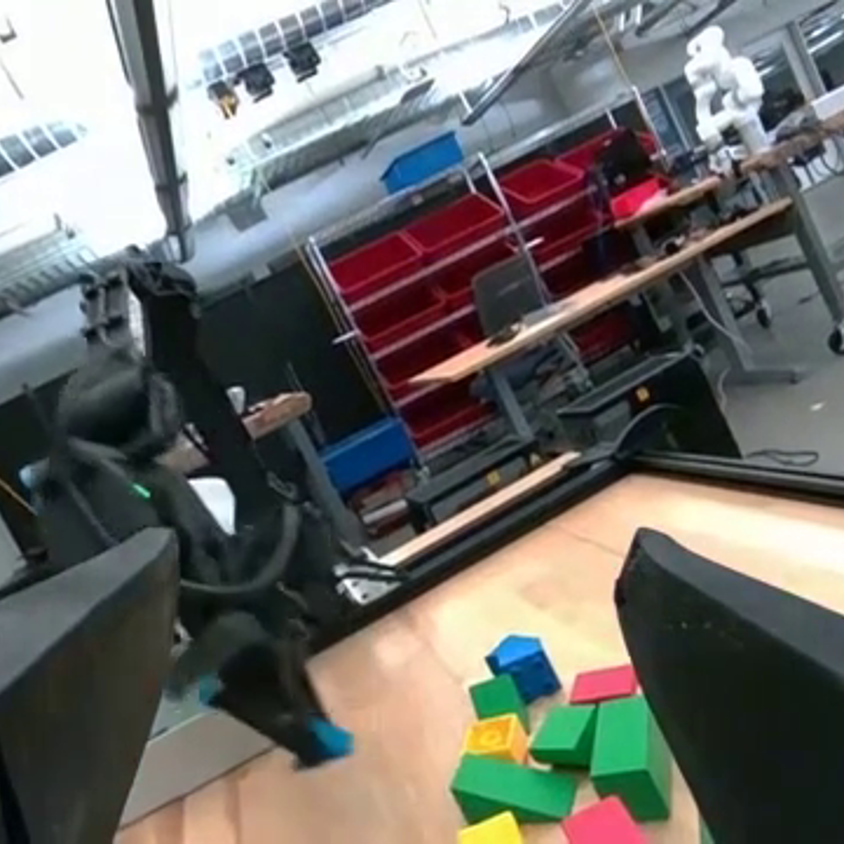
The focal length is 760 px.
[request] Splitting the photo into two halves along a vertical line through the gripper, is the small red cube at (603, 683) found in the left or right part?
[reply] right
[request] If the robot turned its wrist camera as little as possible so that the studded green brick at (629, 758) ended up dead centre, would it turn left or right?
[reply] right
